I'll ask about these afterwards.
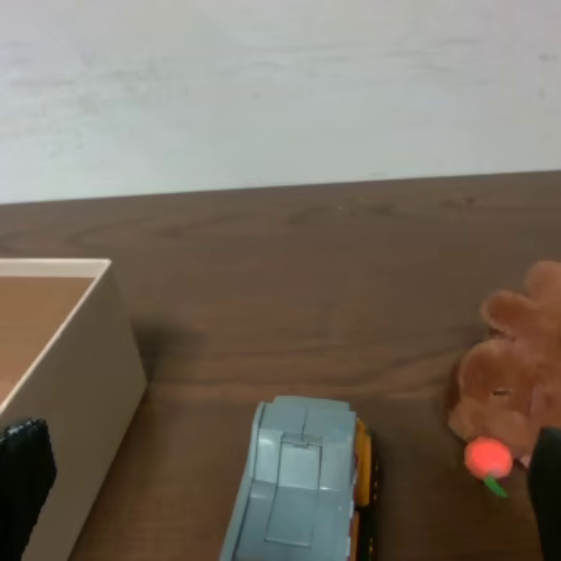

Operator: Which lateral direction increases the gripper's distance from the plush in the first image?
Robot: left
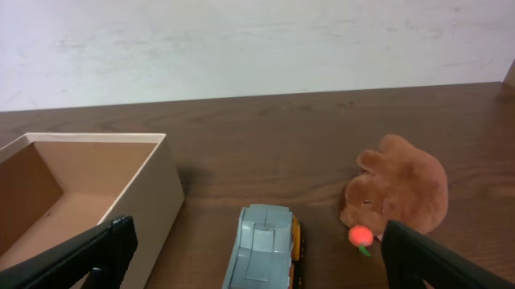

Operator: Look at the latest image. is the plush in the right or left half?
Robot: right
